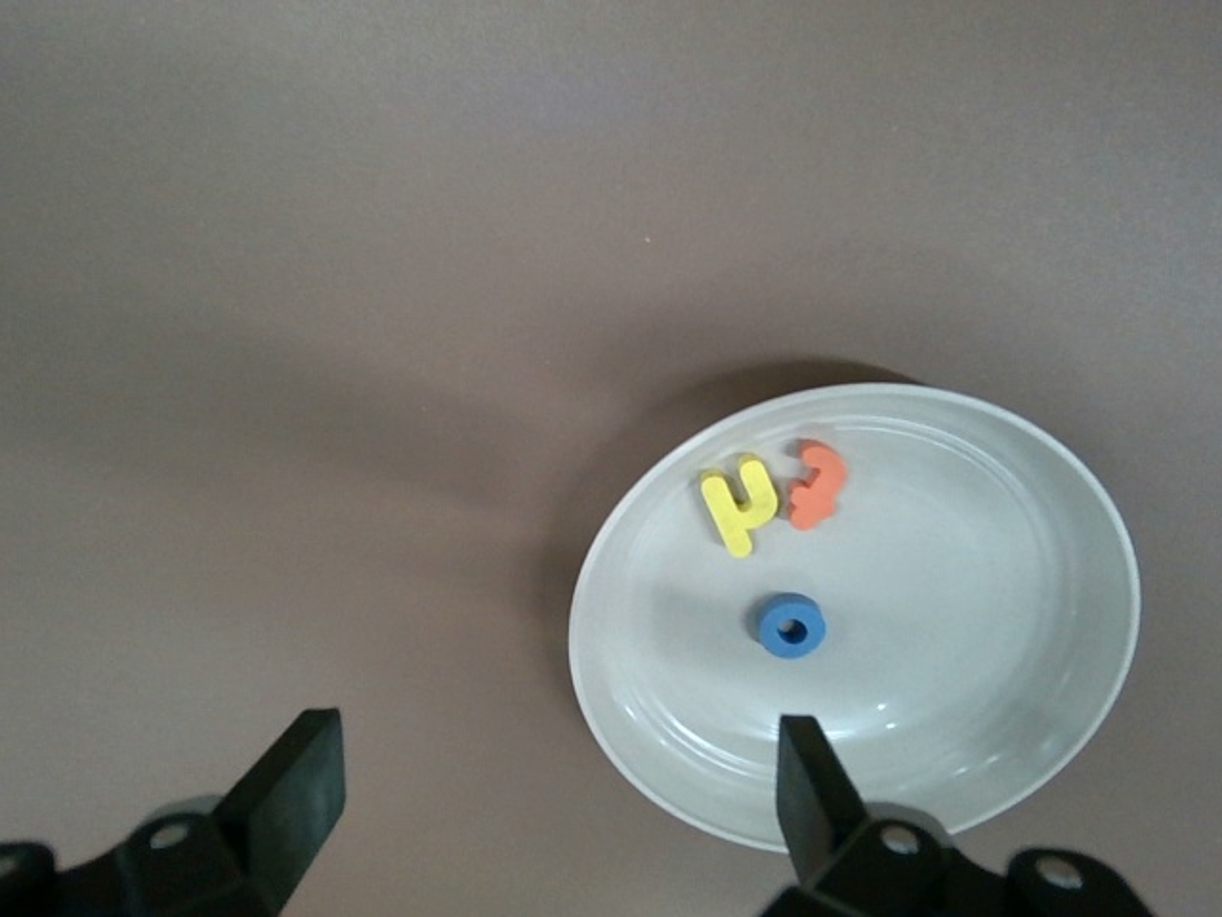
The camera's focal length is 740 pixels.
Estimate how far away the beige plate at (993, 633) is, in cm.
25.3
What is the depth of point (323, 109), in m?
0.231
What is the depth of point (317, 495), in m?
0.281
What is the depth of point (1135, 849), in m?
0.319
